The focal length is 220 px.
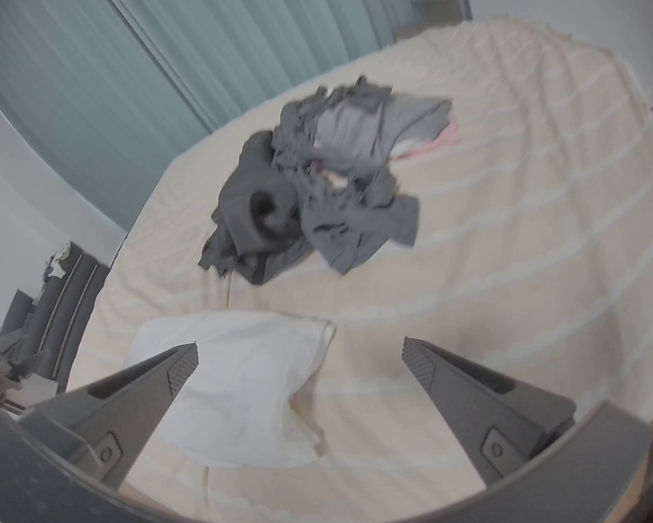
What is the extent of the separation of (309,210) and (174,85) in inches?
60.60

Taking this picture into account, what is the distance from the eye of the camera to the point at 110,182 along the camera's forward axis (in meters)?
1.33

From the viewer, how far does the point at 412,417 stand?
0.18m

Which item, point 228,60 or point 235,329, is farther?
point 228,60

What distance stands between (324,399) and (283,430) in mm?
53

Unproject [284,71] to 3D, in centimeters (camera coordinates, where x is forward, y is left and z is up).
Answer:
(104.0, 22.3, 117.0)

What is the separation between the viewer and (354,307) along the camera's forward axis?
10.32 inches

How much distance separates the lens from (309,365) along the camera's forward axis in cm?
22.7

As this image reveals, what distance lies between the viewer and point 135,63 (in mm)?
702

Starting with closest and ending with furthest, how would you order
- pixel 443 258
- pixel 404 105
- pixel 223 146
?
pixel 443 258 < pixel 404 105 < pixel 223 146

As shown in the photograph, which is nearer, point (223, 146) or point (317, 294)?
point (317, 294)

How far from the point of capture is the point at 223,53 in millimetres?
850

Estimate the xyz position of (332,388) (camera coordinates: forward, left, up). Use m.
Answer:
(0.223, -0.009, -0.137)

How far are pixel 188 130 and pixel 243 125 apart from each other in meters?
0.78

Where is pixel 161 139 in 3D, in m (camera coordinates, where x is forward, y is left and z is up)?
(1.205, 1.240, 0.911)

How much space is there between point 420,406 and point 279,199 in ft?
0.93

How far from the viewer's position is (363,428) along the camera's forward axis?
0.19 metres

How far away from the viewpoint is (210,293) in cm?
35.9

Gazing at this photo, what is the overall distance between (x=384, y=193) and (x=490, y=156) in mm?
199

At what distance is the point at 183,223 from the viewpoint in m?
0.55

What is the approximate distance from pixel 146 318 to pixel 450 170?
65.4cm

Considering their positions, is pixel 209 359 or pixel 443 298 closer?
pixel 443 298

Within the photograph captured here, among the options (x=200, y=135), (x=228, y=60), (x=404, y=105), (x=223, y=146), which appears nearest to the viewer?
(x=404, y=105)
